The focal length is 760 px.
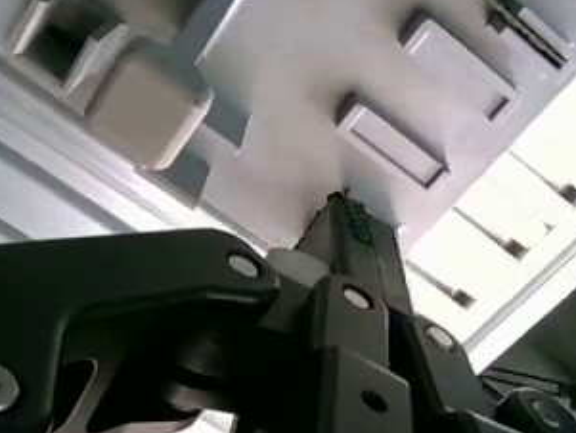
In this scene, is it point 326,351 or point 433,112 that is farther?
point 433,112

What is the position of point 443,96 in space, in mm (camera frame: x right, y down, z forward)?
(72, -55, 358)

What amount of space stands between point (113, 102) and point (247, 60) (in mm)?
143

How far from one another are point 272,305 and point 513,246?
1.014ft

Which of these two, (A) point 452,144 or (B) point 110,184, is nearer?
(A) point 452,144

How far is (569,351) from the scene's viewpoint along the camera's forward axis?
4.705ft

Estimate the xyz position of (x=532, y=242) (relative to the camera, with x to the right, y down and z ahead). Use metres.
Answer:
(0.129, 0.014, 0.399)

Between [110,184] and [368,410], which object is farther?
[110,184]

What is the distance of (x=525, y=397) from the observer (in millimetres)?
119

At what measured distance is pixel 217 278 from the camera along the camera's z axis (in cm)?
11.0

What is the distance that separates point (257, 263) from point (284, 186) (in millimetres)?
266

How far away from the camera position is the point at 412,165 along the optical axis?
0.366 m

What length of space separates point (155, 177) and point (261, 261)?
231 mm

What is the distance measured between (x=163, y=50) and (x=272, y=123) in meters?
0.147

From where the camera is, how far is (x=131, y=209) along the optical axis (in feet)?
1.312

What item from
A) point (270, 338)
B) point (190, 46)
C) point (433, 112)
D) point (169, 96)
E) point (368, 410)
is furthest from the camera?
point (433, 112)

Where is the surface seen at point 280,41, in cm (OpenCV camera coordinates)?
(-0.3, -7.8, 35.2)

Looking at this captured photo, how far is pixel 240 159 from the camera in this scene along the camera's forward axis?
0.378 metres

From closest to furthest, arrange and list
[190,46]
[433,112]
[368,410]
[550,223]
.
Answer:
[368,410] → [190,46] → [433,112] → [550,223]

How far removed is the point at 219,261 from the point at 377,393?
0.106 ft

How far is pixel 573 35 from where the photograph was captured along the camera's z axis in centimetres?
34.4

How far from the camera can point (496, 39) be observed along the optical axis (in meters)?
0.346

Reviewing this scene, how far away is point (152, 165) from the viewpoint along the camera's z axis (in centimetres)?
23.3
